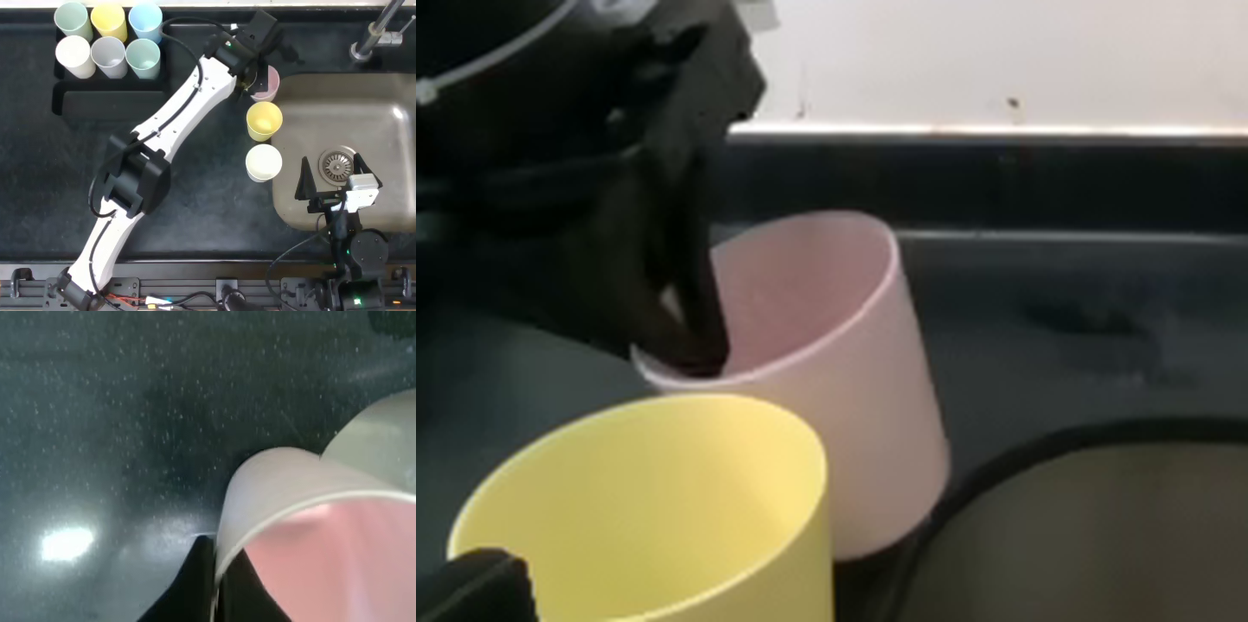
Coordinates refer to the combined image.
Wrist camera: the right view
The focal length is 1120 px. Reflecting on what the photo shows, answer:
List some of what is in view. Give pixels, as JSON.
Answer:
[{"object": "pink cup", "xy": [826, 351]}]

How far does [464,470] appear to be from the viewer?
0.415 metres

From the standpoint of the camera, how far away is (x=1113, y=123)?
0.513m

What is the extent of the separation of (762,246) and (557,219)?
0.079 meters

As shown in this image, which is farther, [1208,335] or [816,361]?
[1208,335]

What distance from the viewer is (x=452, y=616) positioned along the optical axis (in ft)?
0.305

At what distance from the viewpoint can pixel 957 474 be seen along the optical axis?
1.241ft

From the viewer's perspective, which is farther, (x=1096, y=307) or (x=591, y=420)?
(x=1096, y=307)

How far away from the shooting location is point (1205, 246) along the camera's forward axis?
0.488 metres

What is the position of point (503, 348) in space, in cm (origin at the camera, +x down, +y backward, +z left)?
(1.4, -48.7, 12.7)

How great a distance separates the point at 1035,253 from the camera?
0.504m

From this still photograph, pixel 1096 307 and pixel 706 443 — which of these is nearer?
pixel 706 443

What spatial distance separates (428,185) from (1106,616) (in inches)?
9.73

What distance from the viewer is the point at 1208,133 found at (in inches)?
19.54

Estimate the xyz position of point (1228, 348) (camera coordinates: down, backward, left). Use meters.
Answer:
(0.015, -0.414, -0.154)

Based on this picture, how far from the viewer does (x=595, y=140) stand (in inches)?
10.48

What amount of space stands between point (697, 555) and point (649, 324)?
6.1cm

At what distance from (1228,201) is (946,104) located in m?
0.143
